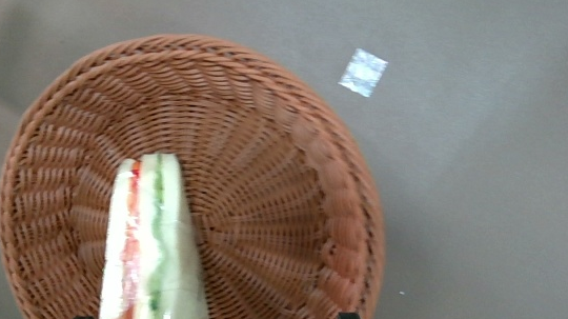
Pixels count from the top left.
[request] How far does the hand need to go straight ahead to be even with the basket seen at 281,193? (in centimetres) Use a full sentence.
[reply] Moving straight along its axis, the tool tip reaches the level of the basket seen at 281,193 after 15.8 centimetres.
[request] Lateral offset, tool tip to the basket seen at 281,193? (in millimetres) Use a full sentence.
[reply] The arm's lateral step to align the jaws with the basket seen at 281,193 is 42 millimetres right.
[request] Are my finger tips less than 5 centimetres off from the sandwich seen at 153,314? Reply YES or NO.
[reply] NO
